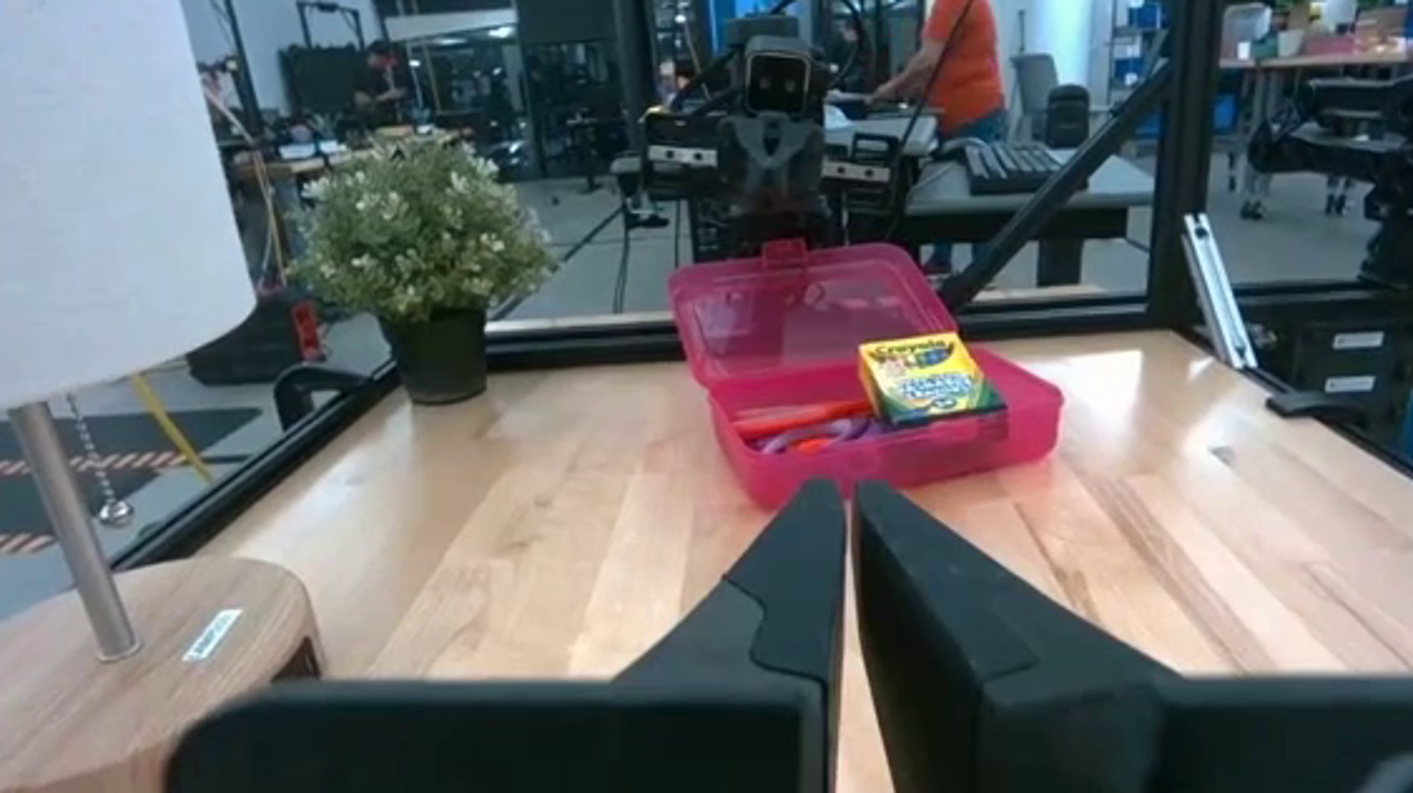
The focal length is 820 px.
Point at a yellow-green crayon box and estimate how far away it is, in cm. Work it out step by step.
Pixel: (922, 380)
Opposite edges: (863, 389), (979, 368)
Size in pixels = sqrt((979 - 863)^2 + (389 - 368)^2) = 118 px
Physical size: about 7.8 cm
Distance from the camera = focal length * physical size / size in pixels = 820 * 7.8 / 118 = 54.2 cm
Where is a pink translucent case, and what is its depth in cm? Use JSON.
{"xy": [831, 382], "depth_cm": 60.7}
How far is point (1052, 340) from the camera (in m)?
0.746
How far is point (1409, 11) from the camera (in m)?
3.829
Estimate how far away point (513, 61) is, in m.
4.538
